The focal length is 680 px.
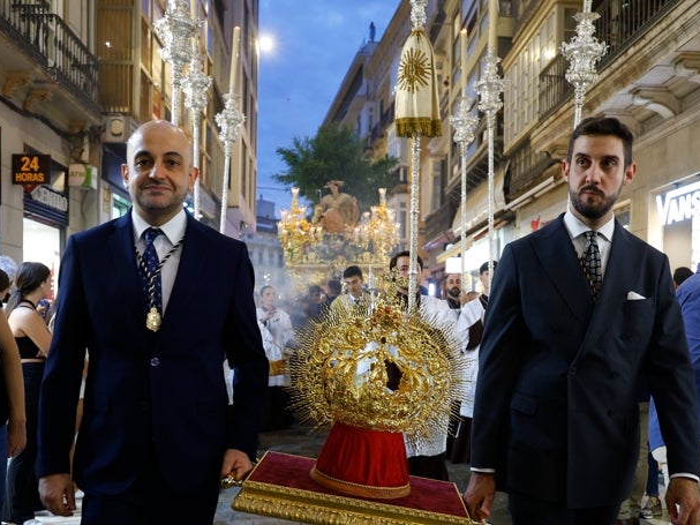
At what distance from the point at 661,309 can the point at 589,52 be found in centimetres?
316

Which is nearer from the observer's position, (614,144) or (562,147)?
(614,144)

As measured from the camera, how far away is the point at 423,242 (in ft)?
113

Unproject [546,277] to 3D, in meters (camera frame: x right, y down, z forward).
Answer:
(0.63, 0.05, 2.19)

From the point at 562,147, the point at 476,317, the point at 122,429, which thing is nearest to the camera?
the point at 122,429

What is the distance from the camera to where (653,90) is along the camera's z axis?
29.7ft

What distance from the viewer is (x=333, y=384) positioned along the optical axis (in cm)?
264

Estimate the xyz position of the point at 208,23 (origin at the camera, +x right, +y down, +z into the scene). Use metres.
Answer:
(-4.51, -7.60, 21.67)

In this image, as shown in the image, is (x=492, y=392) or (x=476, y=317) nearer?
(x=492, y=392)

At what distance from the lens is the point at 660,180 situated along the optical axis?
31.5ft

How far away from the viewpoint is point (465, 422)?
6.65m

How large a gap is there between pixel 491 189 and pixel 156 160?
13.8 ft

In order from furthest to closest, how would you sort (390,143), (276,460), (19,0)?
(390,143) → (19,0) → (276,460)

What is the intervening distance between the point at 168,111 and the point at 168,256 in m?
15.2

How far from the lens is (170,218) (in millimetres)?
2306

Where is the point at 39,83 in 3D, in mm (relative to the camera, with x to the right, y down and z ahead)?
(-4298, -2476, 9441)

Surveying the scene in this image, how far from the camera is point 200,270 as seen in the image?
88.6 inches

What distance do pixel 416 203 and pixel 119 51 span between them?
34.4 ft

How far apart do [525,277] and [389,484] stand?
925 millimetres

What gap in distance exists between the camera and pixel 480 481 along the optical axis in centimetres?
220

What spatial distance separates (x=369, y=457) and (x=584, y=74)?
347cm

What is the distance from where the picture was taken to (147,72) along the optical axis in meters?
13.8

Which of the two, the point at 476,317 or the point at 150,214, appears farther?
the point at 476,317
